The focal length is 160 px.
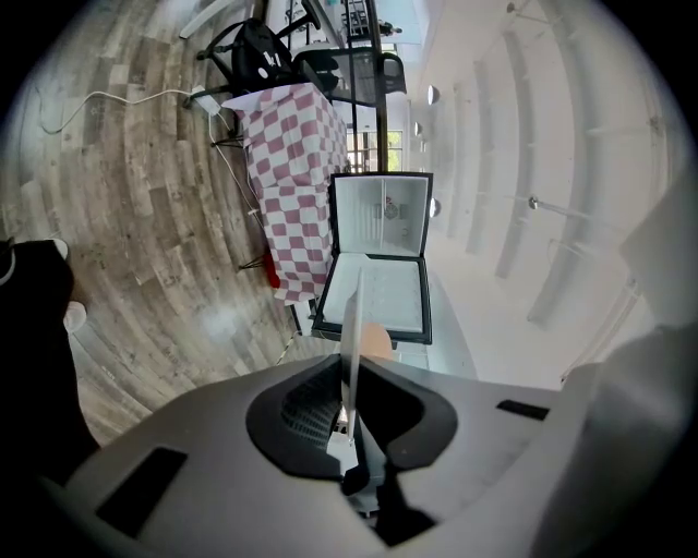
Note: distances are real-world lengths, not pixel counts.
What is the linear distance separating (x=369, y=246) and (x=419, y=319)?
1.689 ft

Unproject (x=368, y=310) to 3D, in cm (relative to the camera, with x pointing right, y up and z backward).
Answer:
(7.7, -12.8, -63.8)

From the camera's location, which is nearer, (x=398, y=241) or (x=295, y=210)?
(x=295, y=210)

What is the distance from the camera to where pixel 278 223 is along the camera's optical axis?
2.495ft

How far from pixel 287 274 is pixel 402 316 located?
661mm

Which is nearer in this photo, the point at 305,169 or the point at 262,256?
the point at 305,169

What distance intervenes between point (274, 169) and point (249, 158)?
16.9 cm

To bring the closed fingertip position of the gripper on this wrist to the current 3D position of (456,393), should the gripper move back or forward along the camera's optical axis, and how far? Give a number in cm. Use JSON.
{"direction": "back", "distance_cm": 5.6}

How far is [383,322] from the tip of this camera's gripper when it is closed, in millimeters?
516

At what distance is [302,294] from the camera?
0.93m

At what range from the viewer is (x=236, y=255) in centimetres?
104.8

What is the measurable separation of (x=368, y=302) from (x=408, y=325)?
0.18 metres

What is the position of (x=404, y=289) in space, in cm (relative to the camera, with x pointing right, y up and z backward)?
(23.5, -4.9, -67.5)

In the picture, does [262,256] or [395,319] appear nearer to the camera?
[395,319]

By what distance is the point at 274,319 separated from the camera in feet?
5.09

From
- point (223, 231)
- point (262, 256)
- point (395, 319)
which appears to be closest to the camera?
point (395, 319)

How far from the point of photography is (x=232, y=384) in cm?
6.0

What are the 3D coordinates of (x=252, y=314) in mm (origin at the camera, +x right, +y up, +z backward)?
(-804, -308, -1249)

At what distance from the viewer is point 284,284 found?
38.11 inches

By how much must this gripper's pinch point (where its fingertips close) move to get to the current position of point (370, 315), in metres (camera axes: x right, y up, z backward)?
(0.076, -0.092, -0.511)

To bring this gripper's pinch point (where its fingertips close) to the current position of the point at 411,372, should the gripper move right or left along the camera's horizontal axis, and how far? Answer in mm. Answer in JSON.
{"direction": "right", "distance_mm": 26}

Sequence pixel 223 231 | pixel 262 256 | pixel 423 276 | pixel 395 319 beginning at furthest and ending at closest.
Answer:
pixel 262 256 > pixel 223 231 > pixel 423 276 > pixel 395 319

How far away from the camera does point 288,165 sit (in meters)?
0.61

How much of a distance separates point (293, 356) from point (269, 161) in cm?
207.0

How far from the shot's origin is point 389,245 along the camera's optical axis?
908 mm

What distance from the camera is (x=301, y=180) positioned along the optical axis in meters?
0.63

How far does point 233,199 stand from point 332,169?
0.74 m
